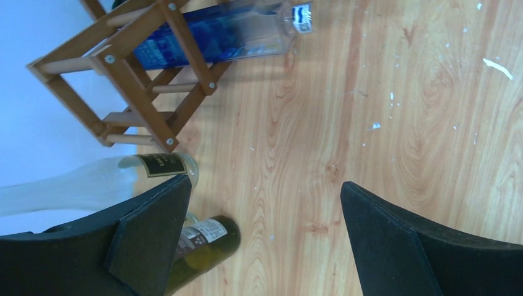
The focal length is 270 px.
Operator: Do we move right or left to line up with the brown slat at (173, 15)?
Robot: Left.
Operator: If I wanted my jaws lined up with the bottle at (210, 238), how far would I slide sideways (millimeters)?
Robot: 83 millimeters left.
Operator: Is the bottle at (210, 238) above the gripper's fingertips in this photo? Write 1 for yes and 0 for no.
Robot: 0.
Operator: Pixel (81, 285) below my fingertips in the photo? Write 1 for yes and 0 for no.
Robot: 1.
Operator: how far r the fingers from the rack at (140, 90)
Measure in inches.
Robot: 7.3 inches.
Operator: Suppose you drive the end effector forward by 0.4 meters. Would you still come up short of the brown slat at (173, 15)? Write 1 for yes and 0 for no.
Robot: 0
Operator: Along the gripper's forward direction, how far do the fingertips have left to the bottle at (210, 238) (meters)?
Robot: 0.068 meters.
